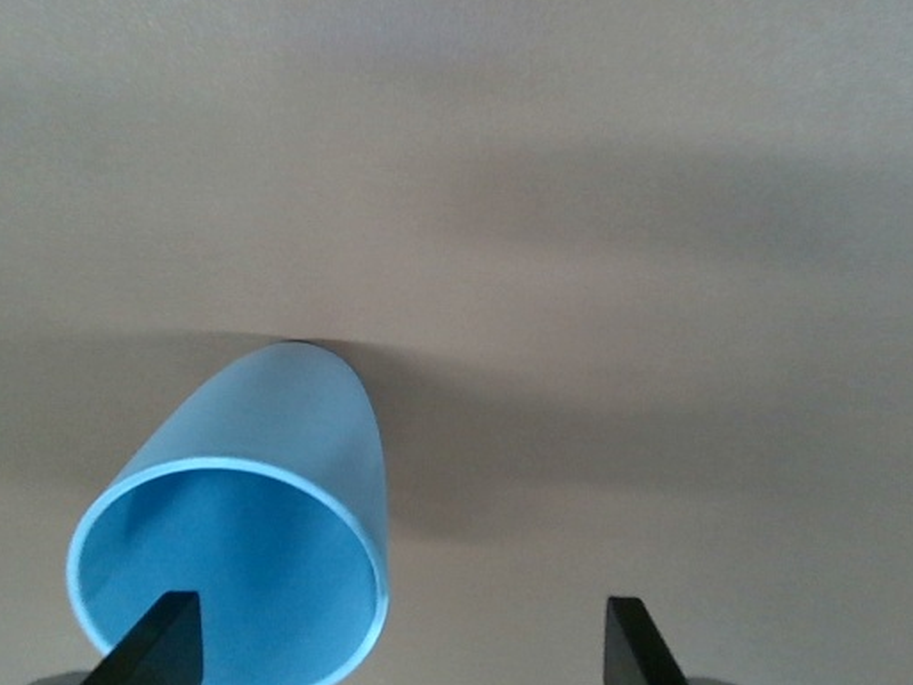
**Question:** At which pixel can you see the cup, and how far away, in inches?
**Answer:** (x=264, y=500), 10 inches

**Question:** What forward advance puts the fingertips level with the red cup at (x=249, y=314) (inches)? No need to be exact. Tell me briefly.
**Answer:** I'd need a view that shows the red cup, and this one doesn't.

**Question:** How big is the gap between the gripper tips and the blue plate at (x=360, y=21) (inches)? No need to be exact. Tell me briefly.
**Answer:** I don't see any blue plate in this image.

